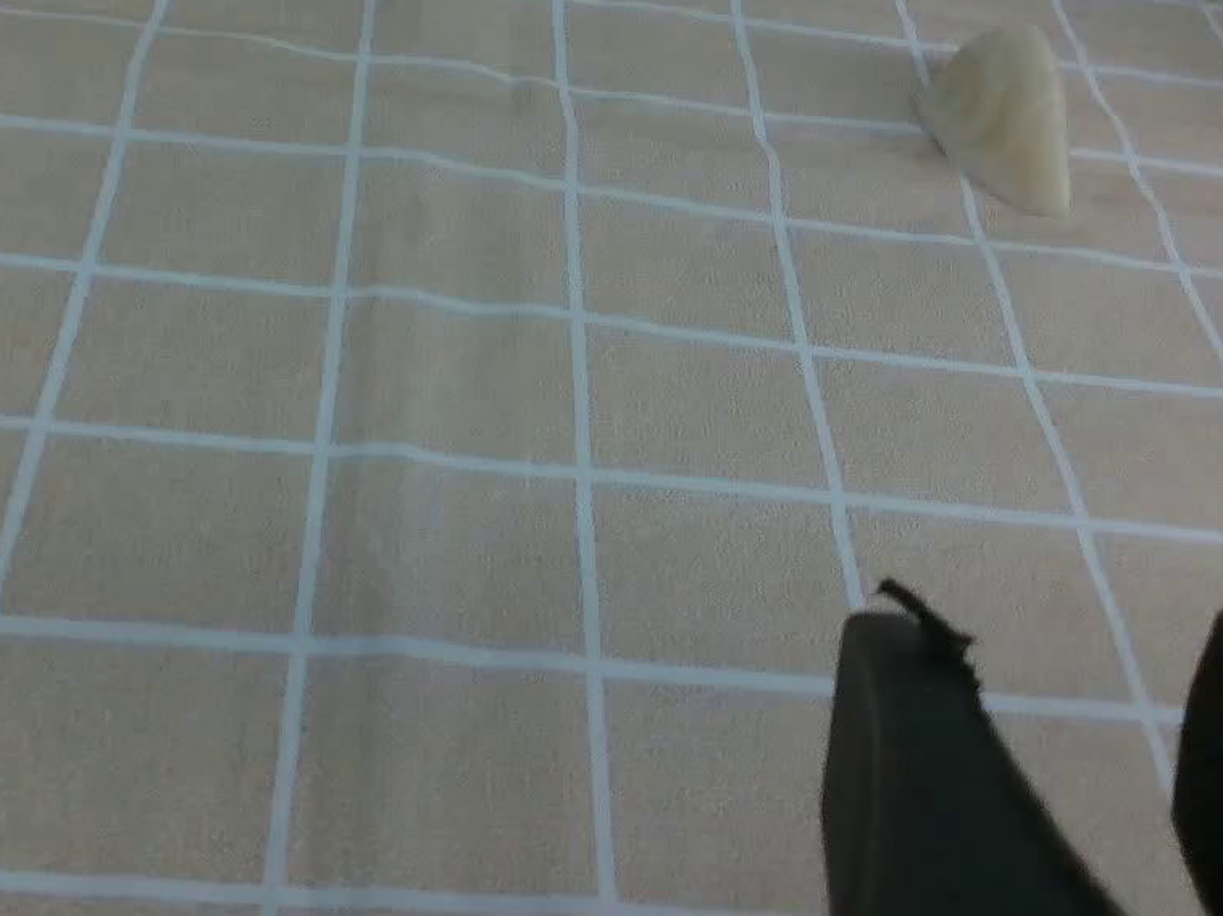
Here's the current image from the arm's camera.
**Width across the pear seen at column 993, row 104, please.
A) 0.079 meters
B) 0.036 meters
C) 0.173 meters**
B

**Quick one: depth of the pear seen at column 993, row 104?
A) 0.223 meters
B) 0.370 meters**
B

